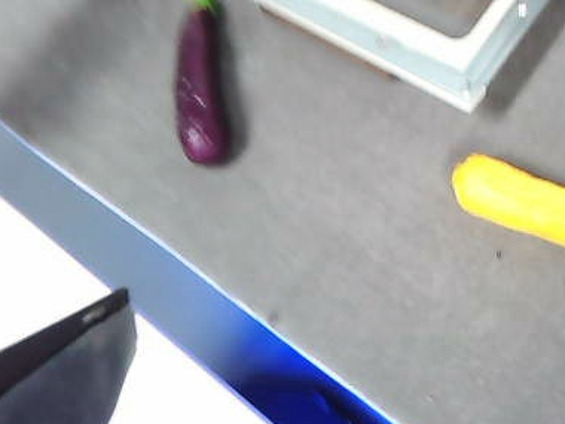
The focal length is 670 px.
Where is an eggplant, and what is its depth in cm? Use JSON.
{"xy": [198, 103], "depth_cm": 50.4}
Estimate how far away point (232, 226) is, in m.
0.50
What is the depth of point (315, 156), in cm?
50.8
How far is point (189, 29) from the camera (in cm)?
54.3
